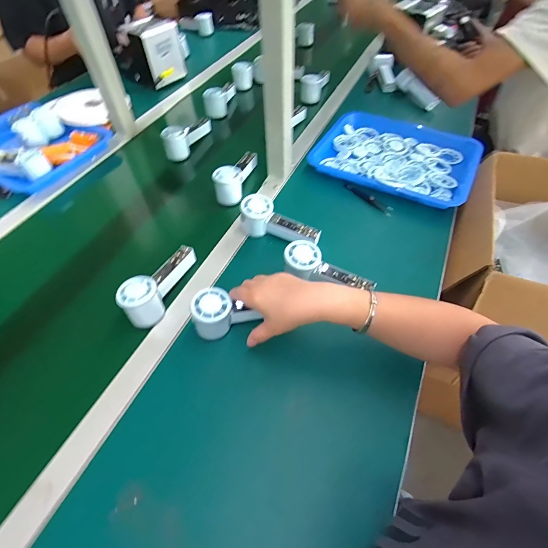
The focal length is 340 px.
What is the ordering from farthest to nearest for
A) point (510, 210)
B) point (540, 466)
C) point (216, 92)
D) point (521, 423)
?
1. point (216, 92)
2. point (510, 210)
3. point (521, 423)
4. point (540, 466)

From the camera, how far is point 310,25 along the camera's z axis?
114.4 centimetres

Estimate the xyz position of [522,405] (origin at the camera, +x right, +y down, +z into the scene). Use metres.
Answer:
(0.210, 0.111, 0.285)

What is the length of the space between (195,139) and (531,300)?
75.0cm

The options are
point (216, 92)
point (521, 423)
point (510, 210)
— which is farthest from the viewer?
point (216, 92)

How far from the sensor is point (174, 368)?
55.1 centimetres

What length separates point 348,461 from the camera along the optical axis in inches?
20.71

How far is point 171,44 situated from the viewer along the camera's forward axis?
0.959 metres

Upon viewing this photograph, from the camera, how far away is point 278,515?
51.6 cm

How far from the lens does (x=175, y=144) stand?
77.5 cm

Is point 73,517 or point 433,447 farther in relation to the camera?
point 433,447

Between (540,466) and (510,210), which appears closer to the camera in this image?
(540,466)

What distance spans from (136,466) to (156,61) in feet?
3.322

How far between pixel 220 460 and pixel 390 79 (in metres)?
1.050

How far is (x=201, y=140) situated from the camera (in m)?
0.834

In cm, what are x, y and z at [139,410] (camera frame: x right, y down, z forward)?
(-20.8, 21.1, 52.2)

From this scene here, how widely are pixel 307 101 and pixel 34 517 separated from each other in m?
1.024

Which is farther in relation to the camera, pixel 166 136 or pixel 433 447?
pixel 433 447

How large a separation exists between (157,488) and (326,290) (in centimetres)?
38.8

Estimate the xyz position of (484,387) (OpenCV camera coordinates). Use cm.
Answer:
(20.6, 11.1, 33.0)

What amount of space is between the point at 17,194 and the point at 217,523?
0.744 meters

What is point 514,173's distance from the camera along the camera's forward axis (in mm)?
719

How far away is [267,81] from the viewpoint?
603mm
